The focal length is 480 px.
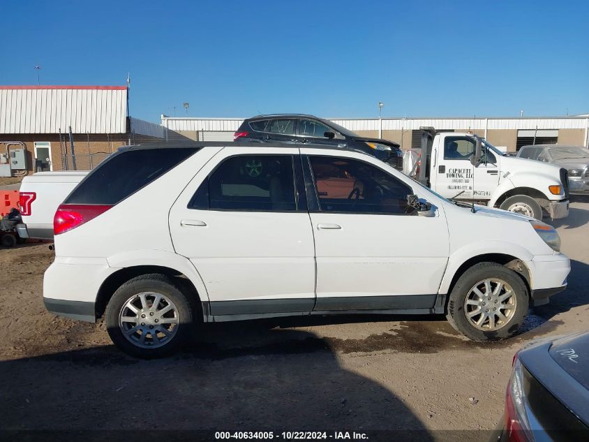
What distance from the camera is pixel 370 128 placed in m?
33.7

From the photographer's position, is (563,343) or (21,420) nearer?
(563,343)

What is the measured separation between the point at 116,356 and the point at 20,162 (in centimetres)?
2272

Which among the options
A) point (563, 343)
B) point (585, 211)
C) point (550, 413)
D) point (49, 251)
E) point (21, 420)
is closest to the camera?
point (550, 413)

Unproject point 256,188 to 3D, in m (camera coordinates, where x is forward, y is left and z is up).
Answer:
(4.47, 0.35, 0.30)

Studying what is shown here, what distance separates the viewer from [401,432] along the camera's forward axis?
3.25 meters

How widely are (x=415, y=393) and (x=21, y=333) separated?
394 centimetres

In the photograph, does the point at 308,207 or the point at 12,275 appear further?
the point at 12,275

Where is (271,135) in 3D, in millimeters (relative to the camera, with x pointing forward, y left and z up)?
(9219, 431, 1622)

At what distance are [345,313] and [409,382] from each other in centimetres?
89

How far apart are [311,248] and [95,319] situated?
2.03m

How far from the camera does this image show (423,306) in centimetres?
460

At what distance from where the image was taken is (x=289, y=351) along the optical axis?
4.55m

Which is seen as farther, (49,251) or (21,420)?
(49,251)

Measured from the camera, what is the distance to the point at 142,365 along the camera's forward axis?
426 cm

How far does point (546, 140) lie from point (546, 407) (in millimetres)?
39053

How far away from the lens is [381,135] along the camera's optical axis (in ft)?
110

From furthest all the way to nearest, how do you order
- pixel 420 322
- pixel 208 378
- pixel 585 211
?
pixel 585 211 > pixel 420 322 > pixel 208 378

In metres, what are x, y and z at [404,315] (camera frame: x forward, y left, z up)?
(5.55, -1.26, -1.08)

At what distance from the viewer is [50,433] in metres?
3.25

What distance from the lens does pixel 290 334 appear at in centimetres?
496

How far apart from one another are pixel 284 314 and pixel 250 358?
19.7 inches

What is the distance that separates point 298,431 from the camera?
128 inches
